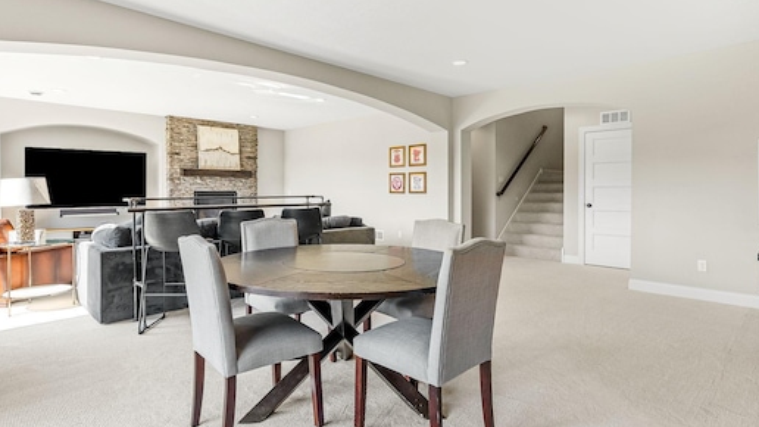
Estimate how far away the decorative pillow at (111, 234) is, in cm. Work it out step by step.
Endpoints: (90, 236), (132, 237)
Actual size ~ 37.5 cm
Size in pixels = sqrt((132 - 90)**2 + (237 - 236)**2) = 42 px
Focal length ~ 430 px
Distance from the camera = focal length * actual size / size in pixels = 430 * 37.5 / 42 = 383.9 cm
